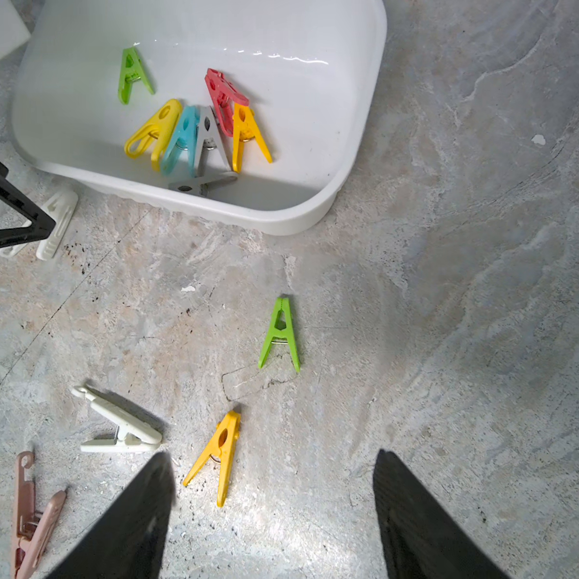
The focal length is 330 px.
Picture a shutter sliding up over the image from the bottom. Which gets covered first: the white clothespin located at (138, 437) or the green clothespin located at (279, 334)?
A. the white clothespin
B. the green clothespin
A
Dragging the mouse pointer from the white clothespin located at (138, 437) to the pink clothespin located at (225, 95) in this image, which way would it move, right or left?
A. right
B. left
A
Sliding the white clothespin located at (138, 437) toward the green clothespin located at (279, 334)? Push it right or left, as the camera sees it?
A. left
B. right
B
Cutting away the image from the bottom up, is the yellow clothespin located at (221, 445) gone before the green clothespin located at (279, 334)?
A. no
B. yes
B
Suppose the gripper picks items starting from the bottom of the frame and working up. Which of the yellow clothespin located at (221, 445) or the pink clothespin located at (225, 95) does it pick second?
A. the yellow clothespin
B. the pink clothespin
B
